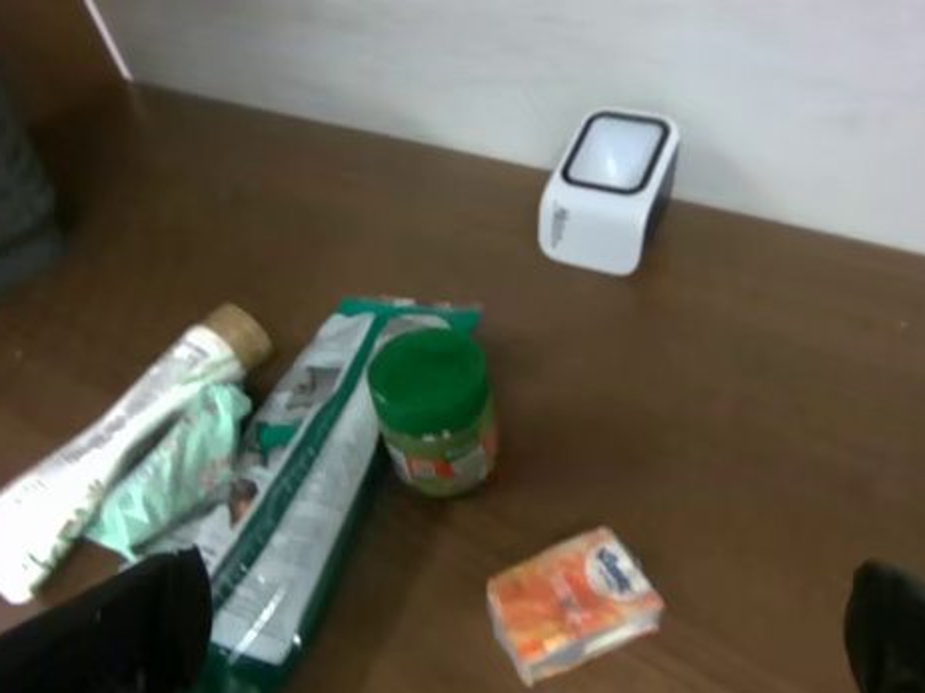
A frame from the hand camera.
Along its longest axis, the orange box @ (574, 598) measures 3.2 in.
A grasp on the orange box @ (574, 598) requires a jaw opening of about 2.2 in.
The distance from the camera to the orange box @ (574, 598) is 12.7 in.
